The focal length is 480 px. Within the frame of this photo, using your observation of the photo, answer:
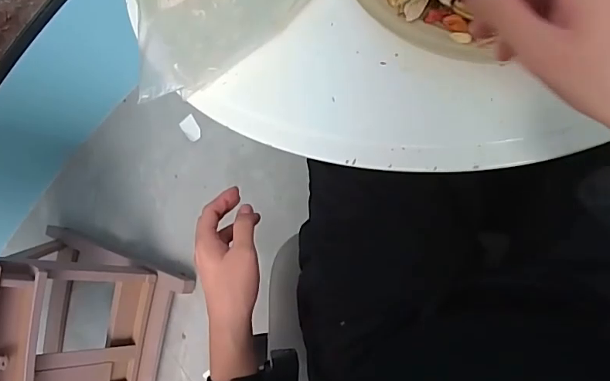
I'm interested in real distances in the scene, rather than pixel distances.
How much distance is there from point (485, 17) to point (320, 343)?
1.583 feet

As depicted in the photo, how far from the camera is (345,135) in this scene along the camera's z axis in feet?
1.50

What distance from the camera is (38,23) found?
0.96 m

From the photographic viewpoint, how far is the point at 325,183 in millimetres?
607

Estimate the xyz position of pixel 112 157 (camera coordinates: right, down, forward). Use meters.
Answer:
(-0.574, -0.110, 1.335)

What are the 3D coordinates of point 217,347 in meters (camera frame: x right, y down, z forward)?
(-0.088, 0.150, 0.438)

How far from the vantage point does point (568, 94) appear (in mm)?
216

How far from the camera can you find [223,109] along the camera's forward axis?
0.51 metres

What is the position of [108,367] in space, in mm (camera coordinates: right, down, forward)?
(-482, 403, 1010)

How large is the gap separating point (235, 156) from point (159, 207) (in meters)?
0.27

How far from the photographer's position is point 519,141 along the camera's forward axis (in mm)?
403

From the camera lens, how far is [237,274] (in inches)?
17.47

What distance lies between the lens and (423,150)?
43.1 cm

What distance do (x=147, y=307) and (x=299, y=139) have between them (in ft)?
2.67

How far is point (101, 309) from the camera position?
1468 mm
